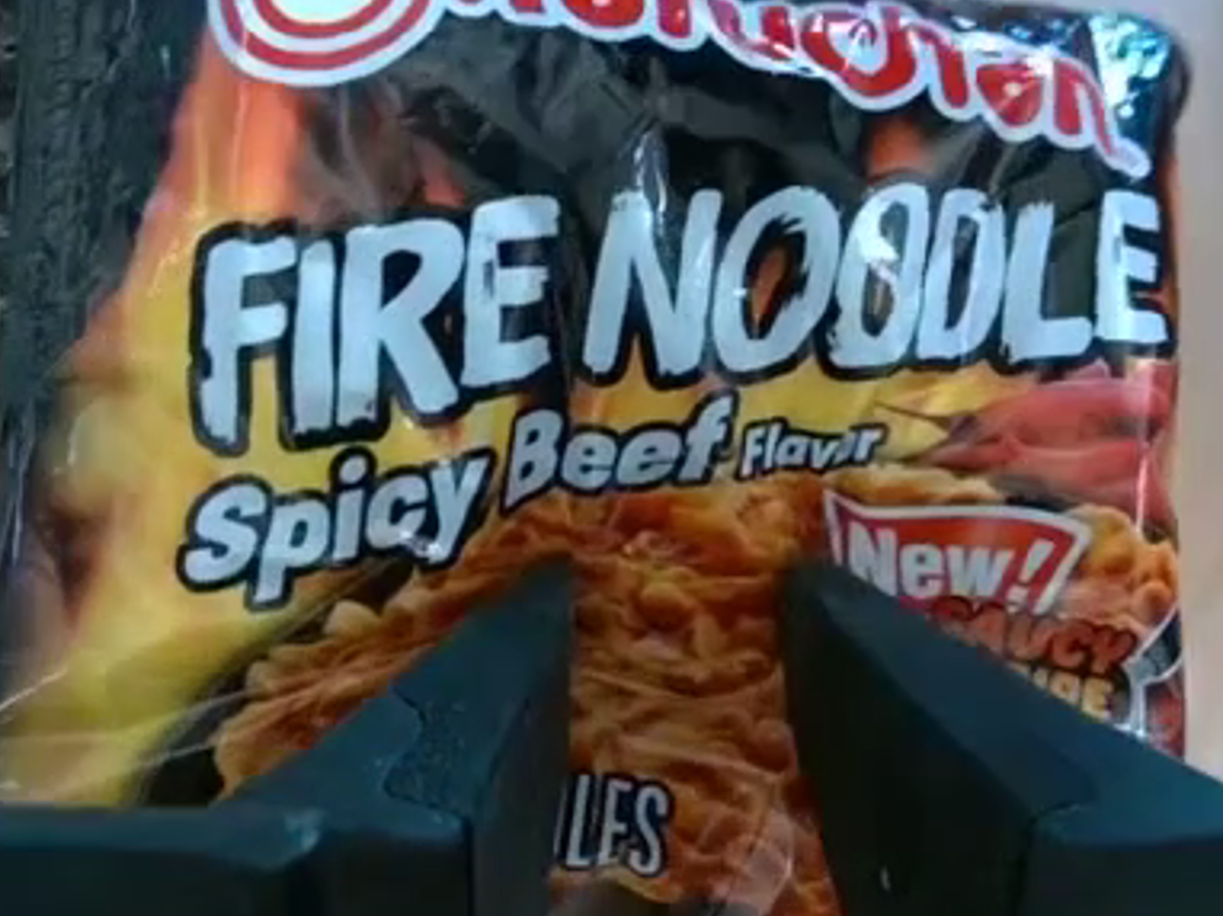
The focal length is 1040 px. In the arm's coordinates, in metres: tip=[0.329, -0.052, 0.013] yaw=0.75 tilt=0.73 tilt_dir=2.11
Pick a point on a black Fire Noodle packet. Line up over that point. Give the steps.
Black Fire Noodle packet: pixel (600, 437)
Spot straight below the gripper: (671, 595)
Gap right in the image ≈ -0.011 m
Gap up in the image ≈ 0.012 m
Image right, in the arm's axes = (cos(yaw), sin(yaw)) = (cos(0.75), sin(0.75)) = (0.732, 0.682)
Image up, in the arm's axes = (-sin(yaw), cos(yaw)) = (-0.682, 0.732)
Move = gap right × image right + gap up × image up = -0.011 × (0.732, 0.682) + 0.012 × (-0.682, 0.732) = (-0.016, 0.001) m
Goal = tip + move = (0.329, -0.052) + (-0.016, 0.001) = (0.313, -0.051) m
Distance to move = √((-0.016)² + 0.001²) = 0.016 m
Already lined up (within 0.02 m)? 0.016 < 0.02, so yes
